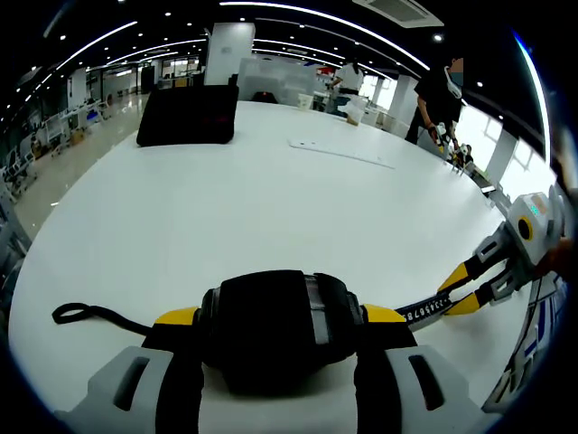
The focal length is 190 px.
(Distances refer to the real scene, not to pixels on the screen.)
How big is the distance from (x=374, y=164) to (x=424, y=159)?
0.594 m

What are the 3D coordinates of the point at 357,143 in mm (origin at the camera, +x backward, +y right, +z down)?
(-565, 244, -255)

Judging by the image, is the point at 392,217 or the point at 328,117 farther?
the point at 328,117

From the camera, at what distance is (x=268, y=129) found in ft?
1.573

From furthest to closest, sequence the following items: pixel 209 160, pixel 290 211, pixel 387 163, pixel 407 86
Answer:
1. pixel 407 86
2. pixel 387 163
3. pixel 209 160
4. pixel 290 211

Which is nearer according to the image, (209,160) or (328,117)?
(209,160)

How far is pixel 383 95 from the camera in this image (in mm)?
4678

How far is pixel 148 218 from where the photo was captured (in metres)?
0.189

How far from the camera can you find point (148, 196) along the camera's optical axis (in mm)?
215

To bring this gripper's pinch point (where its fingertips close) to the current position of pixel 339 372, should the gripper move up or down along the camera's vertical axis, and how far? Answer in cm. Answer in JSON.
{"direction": "down", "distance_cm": 6.3}

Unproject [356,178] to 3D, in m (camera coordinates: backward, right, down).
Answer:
(-0.354, 0.144, -0.082)

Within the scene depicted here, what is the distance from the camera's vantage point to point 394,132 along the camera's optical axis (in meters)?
4.536

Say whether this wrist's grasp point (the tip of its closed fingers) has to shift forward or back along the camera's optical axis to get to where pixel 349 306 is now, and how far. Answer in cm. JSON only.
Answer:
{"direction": "back", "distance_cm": 4.0}

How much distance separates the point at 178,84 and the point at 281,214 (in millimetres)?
5682

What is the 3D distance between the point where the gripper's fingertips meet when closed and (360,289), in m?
0.095

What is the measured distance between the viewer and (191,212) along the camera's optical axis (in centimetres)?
21.0

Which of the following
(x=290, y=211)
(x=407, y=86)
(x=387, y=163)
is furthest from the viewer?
(x=407, y=86)

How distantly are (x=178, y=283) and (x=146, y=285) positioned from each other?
0.109 ft

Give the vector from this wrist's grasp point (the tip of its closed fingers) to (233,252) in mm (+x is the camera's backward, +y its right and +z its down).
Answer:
(-66, -53, -26)

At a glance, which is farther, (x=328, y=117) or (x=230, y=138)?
(x=328, y=117)

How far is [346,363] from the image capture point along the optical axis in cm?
11.7

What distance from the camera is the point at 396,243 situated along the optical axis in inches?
9.21

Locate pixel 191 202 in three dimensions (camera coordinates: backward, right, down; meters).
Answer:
(-0.221, -0.118, -0.022)

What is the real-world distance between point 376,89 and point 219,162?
696.2cm

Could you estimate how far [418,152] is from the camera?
0.858 meters

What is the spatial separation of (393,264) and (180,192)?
0.295 meters

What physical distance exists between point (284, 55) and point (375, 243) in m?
7.010
